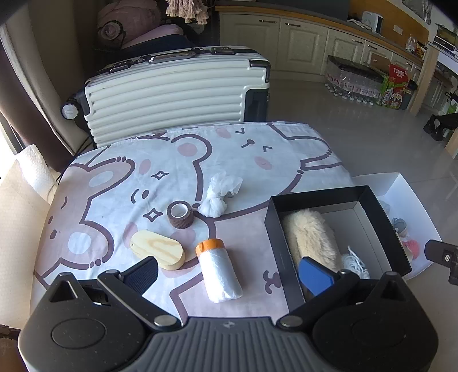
To grasp the brown bandage roll at (180,215), what opening width is needed?
1.6in

Please identify which of the black box at (353,212) and the ribbed suitcase at (215,84) is nearest the camera.
The black box

Of the bear-print cloth at (118,190) and the white tissue at (213,205), which has the smaller depth?
The white tissue

